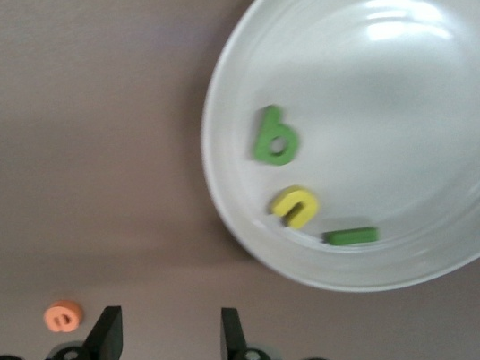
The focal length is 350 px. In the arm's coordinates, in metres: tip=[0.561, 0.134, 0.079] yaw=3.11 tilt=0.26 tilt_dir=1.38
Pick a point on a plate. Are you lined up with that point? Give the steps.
Plate: pixel (365, 67)
Where the gripper would land: (183, 243)
Error right in the picture: about 0.102 m
Error up in the picture: about 0.114 m
Picture right, in the arm's axes = (cos(yaw), sin(yaw)) = (cos(3.11), sin(3.11)) = (-1.000, 0.032)
Picture up, in the arm's axes = (-sin(yaw), cos(yaw)) = (-0.032, -1.000)
Move = error right * picture right + error up * picture up = 0.102 * (-1.000, 0.032) + 0.114 * (-0.032, -1.000) = (-0.106, -0.111) m
Goal = tip + move = (0.561, 0.134) + (-0.106, -0.111) = (0.455, 0.023) m
Length of the move = sqrt((-0.106)^2 + (-0.111)^2) = 0.153 m
Lined up (within 0.02 m)? 0.153 >= 0.02, so no
